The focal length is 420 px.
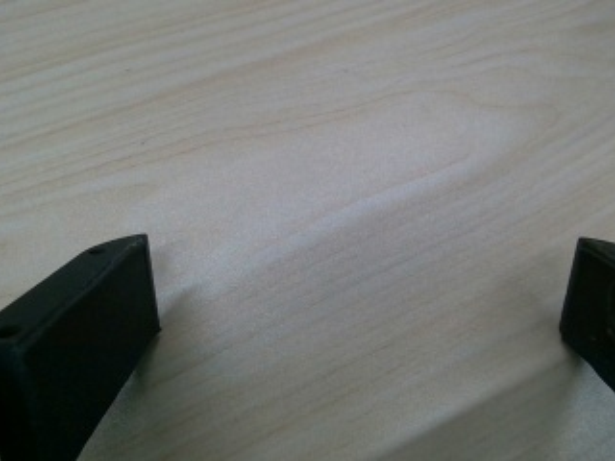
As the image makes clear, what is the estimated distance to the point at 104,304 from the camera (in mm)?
70

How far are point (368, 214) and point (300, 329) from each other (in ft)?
0.116

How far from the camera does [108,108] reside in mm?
130

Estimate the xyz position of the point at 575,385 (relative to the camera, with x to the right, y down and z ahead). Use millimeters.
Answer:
(60, 35, 91)

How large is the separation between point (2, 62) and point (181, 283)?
0.106m

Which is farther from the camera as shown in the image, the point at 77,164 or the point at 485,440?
the point at 77,164

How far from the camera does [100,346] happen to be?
69 mm

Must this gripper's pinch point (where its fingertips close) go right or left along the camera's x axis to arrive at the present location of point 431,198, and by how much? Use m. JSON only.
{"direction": "right", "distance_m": 0.020}

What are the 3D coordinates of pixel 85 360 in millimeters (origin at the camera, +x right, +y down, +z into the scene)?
(-34, 20, 65)

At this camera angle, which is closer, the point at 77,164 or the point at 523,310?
the point at 523,310

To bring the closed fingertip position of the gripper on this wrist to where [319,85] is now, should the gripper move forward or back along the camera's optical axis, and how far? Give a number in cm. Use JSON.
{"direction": "forward", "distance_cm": 2.0}

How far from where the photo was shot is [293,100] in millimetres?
130

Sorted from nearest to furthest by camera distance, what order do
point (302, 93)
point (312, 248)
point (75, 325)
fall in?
point (75, 325)
point (312, 248)
point (302, 93)

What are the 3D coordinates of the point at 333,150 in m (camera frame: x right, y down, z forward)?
(0.008, -0.023, 0.121)

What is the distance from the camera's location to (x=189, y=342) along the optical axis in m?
0.097

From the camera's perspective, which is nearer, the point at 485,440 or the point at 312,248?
the point at 485,440

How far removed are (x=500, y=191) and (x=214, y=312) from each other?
82 mm

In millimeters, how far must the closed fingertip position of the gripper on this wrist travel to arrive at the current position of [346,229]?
8

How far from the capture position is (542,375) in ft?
0.301

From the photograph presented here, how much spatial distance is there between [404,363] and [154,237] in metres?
0.070

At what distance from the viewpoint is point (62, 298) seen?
0.063 metres

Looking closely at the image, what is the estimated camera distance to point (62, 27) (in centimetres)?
14.7

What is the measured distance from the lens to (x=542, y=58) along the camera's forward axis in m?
0.136

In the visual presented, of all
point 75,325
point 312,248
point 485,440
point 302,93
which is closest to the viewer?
point 75,325

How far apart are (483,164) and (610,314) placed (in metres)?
0.056

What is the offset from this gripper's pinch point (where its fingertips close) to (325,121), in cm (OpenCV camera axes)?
(-0.8, -3.9, 1.4)

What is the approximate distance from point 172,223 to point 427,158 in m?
0.073
